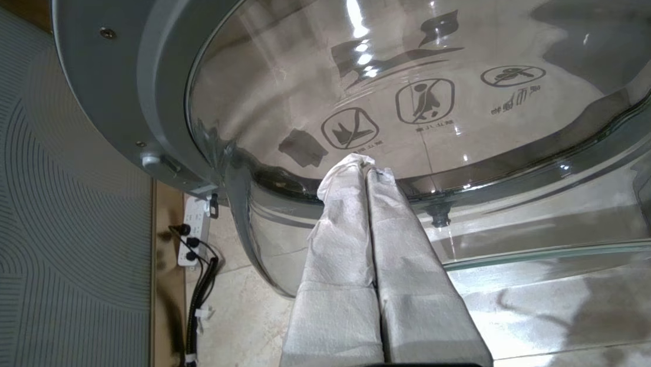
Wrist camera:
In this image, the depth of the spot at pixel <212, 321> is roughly 1.115 metres.
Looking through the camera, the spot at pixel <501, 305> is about 0.750 metres away.
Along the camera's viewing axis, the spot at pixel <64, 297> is 1.004 metres out.
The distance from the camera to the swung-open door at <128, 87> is 0.258 metres.
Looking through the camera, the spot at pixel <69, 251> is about 1.059 metres away.
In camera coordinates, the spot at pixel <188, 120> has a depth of 0.289 metres.
